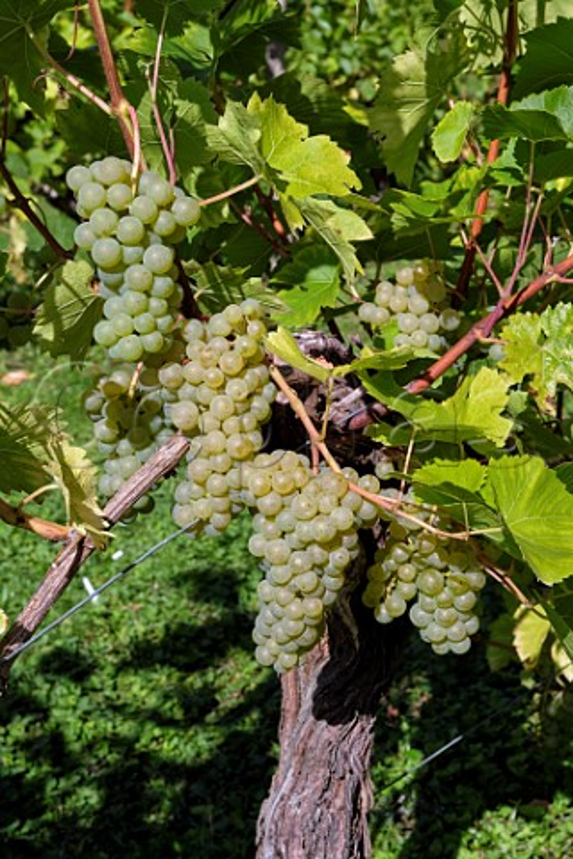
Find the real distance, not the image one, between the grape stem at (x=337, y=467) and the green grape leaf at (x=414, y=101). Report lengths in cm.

Roughly 35.1cm

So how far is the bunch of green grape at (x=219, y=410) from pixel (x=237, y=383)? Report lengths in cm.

Roughly 2.2cm

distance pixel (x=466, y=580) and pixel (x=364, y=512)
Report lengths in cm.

Roughly 13.8cm

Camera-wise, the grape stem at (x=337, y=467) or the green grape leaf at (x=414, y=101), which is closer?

The grape stem

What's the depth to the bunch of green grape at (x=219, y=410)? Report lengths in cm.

Roughly 115.9cm

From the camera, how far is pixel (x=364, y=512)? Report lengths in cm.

Roughly 118.8cm

